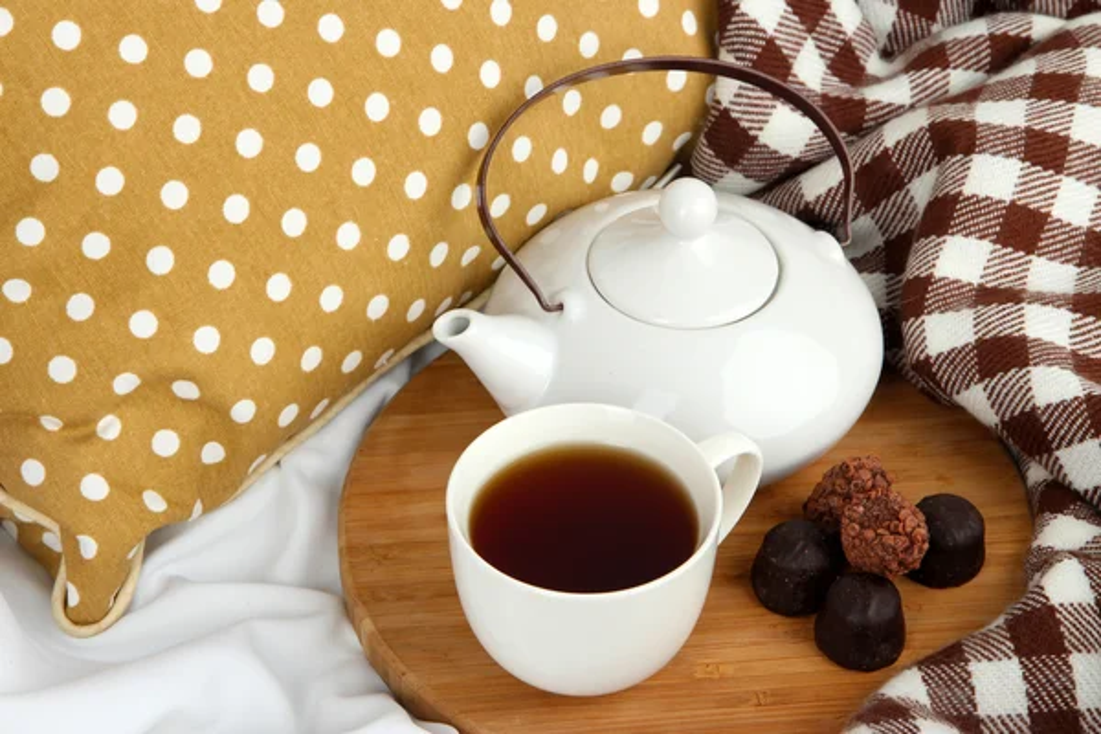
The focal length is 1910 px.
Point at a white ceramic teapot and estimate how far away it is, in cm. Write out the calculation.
Pixel: (683, 307)
Edges: (444, 314), (881, 340)
Size in the image = √((881 − 444)² + (340 − 314)²) = 438 px
Real size ≈ 16.5 cm
Distance from the camera = focal length × real size ÷ size in the image = 1910 × 16.5 ÷ 438 = 72.0 cm
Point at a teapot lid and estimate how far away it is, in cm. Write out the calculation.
Pixel: (685, 261)
Edges: (589, 255), (778, 266)
Size in the image = √((778 − 589)² + (266 − 255)²) = 189 px
Real size ≈ 7.1 cm
Distance from the camera = focal length × real size ÷ size in the image = 1910 × 7.1 ÷ 189 = 71.8 cm
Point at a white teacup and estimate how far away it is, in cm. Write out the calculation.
Pixel: (597, 617)
Edges: (509, 668), (685, 437)
Size in the image = √((685 − 509)² + (668 − 437)²) = 290 px
Real size ≈ 10.0 cm
Distance from the camera = focal length × real size ÷ size in the image = 1910 × 10.0 ÷ 290 = 65.9 cm
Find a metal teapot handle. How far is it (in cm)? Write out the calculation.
Pixel: (657, 66)
Edges: (478, 173), (815, 107)
Size in the image = √((815 − 478)² + (173 − 107)²) = 343 px
Real size ≈ 13.5 cm
Distance from the camera = focal length × real size ÷ size in the image = 1910 × 13.5 ÷ 343 = 75.2 cm
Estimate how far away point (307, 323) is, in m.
0.730
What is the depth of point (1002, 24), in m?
0.830
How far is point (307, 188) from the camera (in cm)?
71.6
